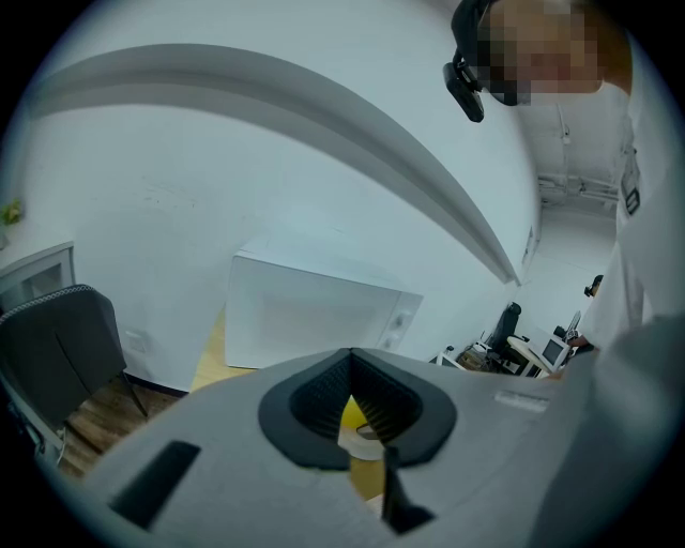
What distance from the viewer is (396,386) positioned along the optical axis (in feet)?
0.20

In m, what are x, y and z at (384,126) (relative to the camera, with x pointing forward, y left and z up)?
(0.462, -0.144, 0.531)

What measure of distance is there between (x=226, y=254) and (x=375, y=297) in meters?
0.51

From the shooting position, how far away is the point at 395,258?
783mm

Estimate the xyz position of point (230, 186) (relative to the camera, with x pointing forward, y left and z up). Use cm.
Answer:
(42.9, 37.7, 28.2)

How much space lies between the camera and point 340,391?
8.1 cm

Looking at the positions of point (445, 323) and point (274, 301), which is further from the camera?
point (445, 323)

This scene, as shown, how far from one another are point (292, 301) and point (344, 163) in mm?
554

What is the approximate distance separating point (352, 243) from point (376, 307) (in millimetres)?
366

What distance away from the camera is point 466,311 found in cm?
137.3

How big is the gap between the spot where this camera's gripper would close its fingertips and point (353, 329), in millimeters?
260

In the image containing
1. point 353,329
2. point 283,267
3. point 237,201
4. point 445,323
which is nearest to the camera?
point 283,267

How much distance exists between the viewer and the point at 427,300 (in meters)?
1.01

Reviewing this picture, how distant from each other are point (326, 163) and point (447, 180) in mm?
565

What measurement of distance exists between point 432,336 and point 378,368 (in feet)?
4.72

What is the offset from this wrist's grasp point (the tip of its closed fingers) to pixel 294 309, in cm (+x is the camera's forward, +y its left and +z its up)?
(17.6, 10.1, -1.6)

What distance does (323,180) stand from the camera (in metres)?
0.55

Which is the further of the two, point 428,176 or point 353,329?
point 428,176

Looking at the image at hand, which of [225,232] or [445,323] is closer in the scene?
[225,232]

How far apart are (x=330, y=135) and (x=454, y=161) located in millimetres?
557

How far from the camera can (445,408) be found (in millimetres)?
42

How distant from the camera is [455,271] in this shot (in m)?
1.06

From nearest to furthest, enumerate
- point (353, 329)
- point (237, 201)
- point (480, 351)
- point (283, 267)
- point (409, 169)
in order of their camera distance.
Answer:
point (283, 267)
point (353, 329)
point (237, 201)
point (409, 169)
point (480, 351)

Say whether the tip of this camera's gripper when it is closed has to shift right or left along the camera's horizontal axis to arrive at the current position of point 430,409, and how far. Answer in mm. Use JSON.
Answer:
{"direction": "right", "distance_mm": 21}

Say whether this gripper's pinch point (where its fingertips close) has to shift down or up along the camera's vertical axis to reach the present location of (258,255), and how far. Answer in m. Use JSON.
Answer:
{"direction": "up", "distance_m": 0.082}

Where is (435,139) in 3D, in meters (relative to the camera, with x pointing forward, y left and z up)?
(0.495, -0.365, 0.540)

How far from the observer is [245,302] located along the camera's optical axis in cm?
24.7
